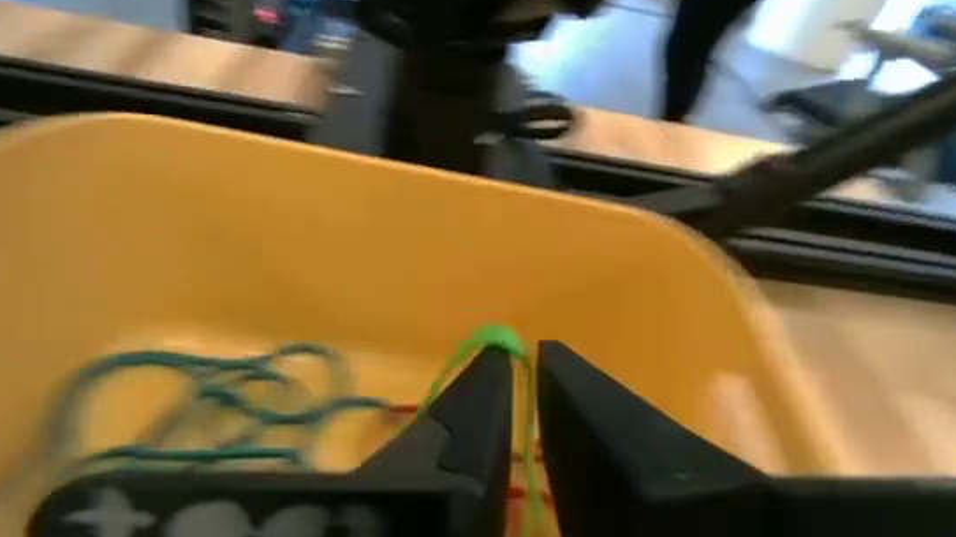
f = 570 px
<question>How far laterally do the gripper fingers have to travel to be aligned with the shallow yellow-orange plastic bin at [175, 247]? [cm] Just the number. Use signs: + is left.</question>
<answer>10.9</answer>
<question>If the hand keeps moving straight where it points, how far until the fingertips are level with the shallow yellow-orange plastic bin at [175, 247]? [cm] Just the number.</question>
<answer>8.0</answer>
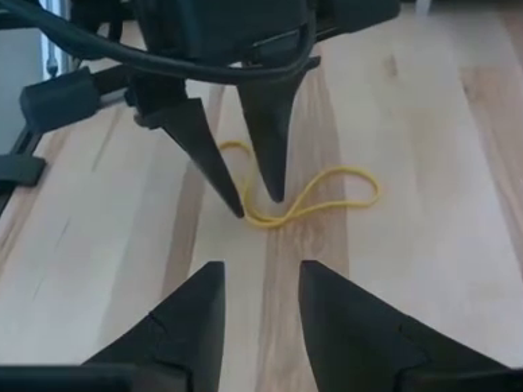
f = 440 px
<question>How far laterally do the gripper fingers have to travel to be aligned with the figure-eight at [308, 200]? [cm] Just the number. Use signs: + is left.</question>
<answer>-4.4</answer>
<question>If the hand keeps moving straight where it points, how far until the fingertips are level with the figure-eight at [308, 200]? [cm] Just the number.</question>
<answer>16.3</answer>
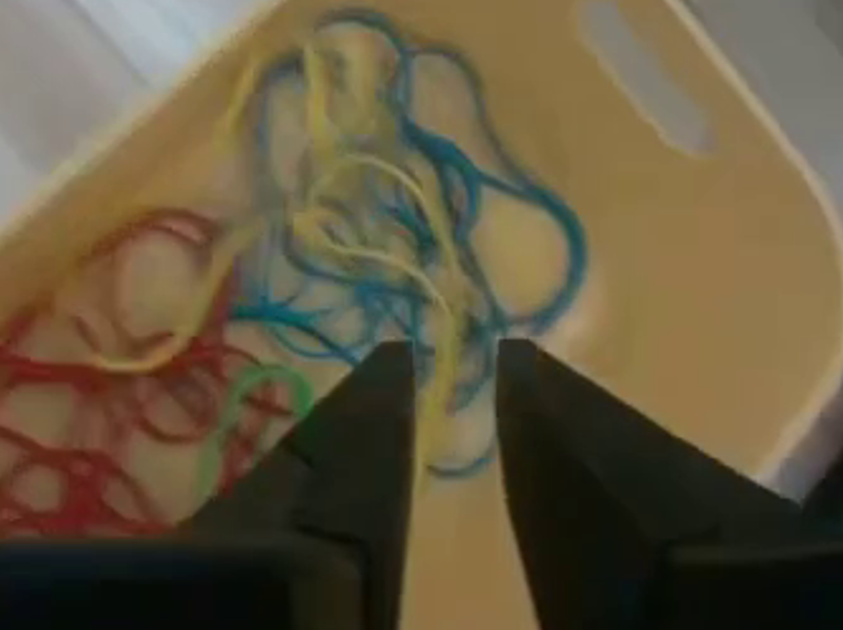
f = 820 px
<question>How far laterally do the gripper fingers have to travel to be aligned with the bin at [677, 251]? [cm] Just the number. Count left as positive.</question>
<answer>-7.2</answer>
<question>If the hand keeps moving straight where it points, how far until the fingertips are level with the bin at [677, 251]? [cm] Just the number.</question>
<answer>11.4</answer>
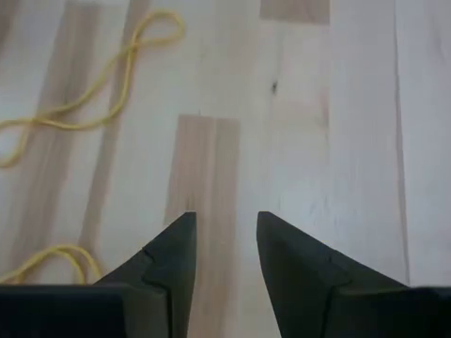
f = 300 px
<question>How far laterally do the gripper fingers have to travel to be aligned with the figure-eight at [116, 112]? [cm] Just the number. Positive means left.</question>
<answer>6.1</answer>
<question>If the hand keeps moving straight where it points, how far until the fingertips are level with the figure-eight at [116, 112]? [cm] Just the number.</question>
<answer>9.2</answer>
